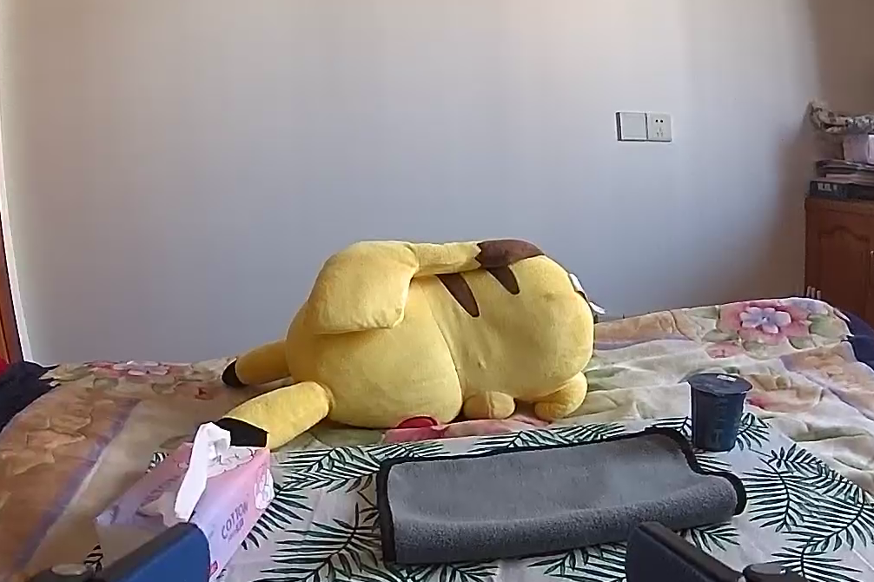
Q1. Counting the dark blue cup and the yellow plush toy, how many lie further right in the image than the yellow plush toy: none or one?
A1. one

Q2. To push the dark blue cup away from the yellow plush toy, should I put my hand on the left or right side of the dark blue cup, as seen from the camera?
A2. left

